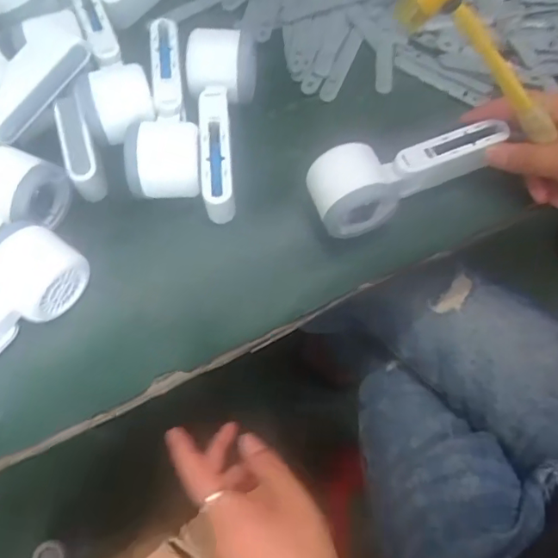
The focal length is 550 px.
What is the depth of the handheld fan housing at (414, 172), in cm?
43.3
